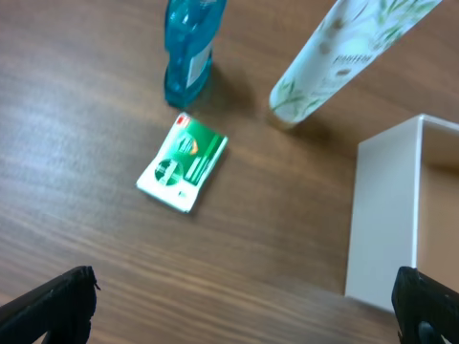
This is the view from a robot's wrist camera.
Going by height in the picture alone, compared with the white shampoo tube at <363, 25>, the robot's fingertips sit lower.
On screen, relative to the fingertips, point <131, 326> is lower.
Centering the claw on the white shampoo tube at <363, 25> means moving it 80 mm right and 70 mm up.
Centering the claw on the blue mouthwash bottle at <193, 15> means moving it 37 mm left and 76 mm up.
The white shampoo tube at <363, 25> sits 209 mm from the camera.
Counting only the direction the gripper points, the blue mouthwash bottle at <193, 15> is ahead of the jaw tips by 176 mm.
